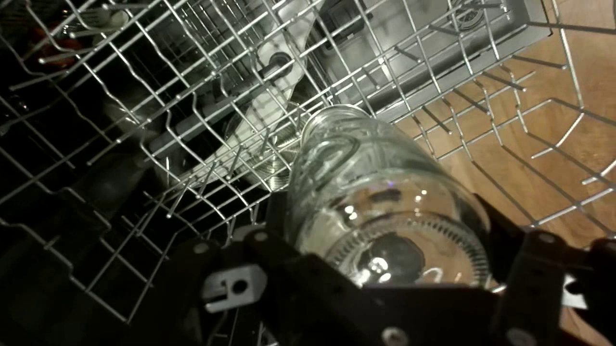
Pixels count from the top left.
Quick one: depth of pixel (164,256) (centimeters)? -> Estimated at 47.4 cm.
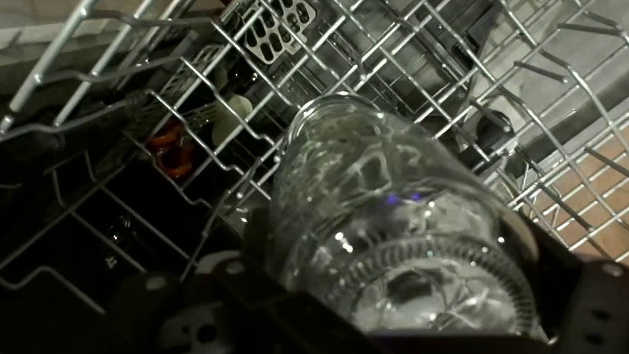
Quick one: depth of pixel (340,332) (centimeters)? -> Estimated at 8.8 cm.
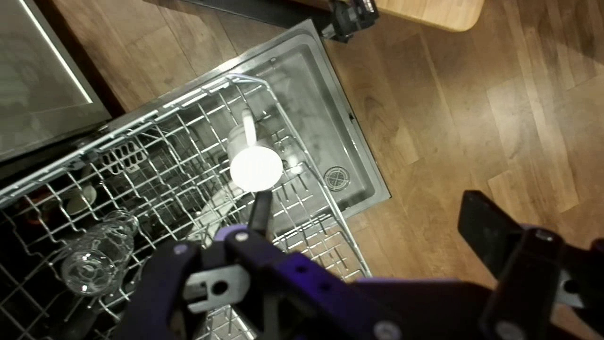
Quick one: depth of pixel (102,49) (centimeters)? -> Estimated at 109.5 cm.
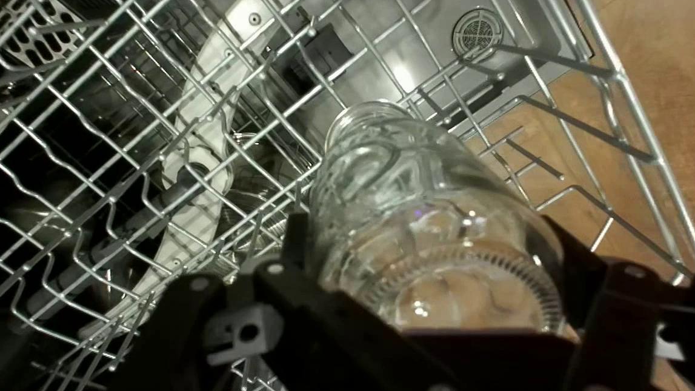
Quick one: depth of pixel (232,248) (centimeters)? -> Estimated at 40.5 cm.
